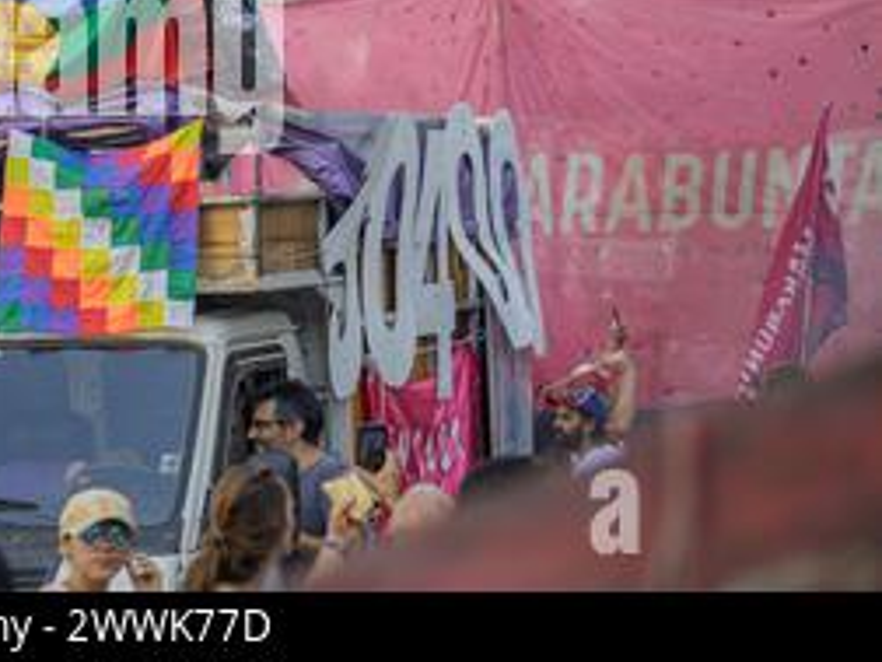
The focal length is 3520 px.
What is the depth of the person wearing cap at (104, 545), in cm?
785.5
